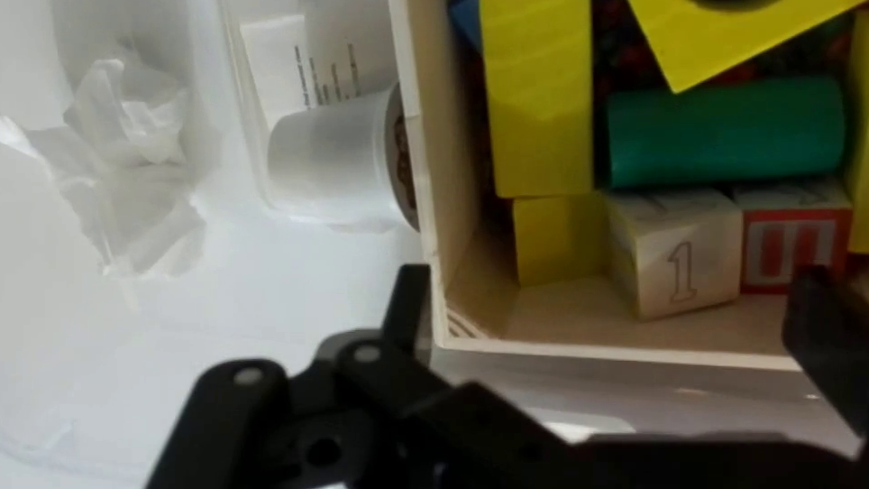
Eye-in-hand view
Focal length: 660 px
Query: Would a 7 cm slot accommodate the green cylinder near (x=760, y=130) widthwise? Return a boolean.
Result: true
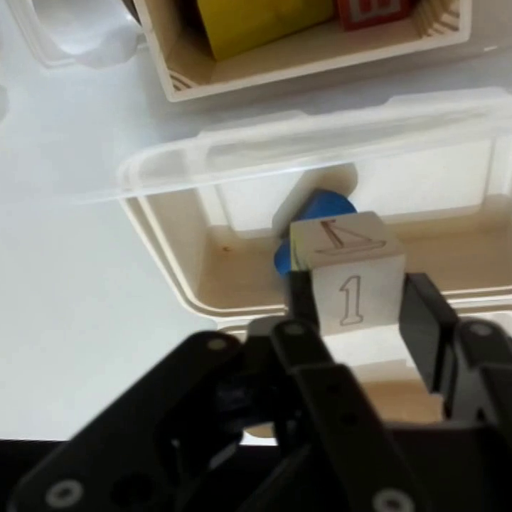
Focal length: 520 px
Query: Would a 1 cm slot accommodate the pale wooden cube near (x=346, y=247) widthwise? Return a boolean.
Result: false
